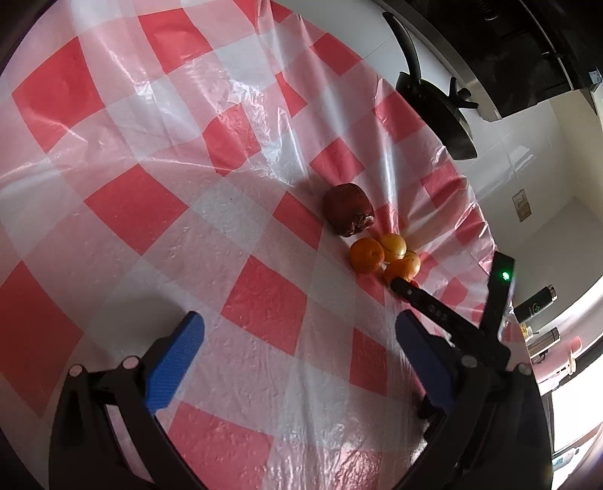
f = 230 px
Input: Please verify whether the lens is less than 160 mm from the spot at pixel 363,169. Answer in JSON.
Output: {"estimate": false}
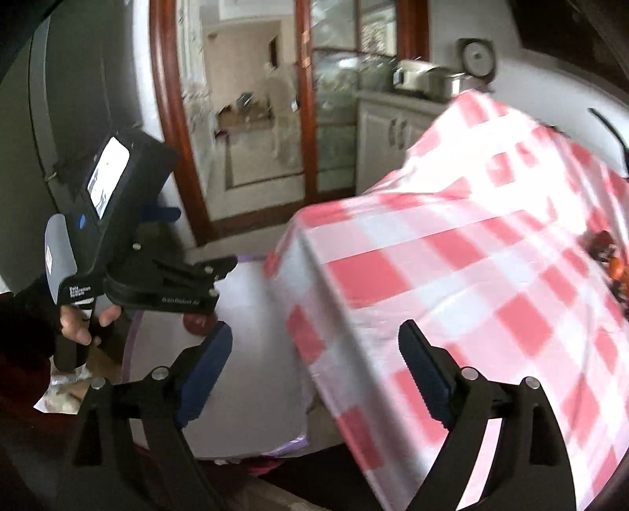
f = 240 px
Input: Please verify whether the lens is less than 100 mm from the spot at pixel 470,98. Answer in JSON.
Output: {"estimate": false}
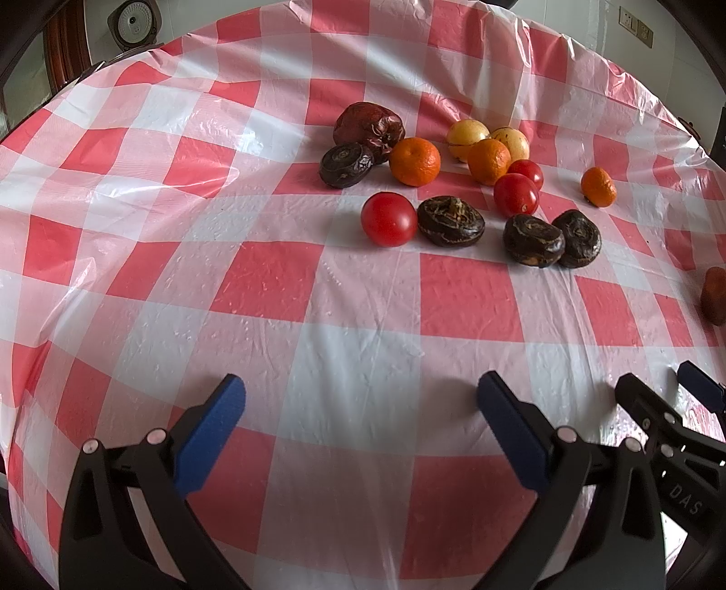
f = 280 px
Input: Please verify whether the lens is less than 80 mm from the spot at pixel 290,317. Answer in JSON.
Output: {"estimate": false}
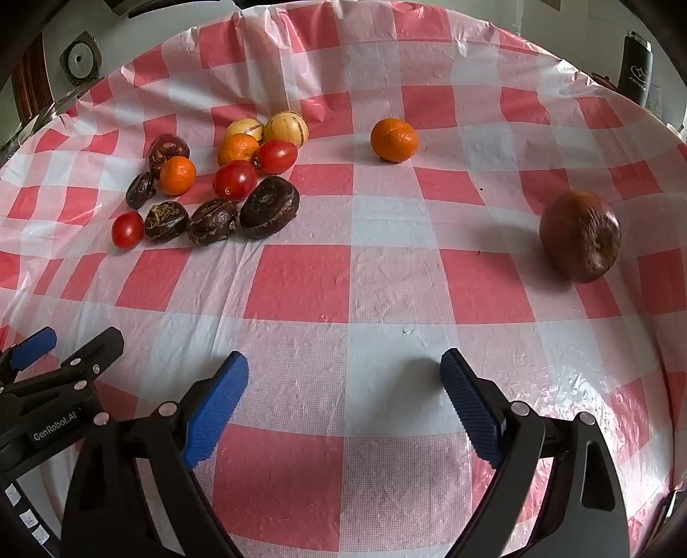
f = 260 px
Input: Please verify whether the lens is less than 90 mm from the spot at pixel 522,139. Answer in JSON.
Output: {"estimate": false}
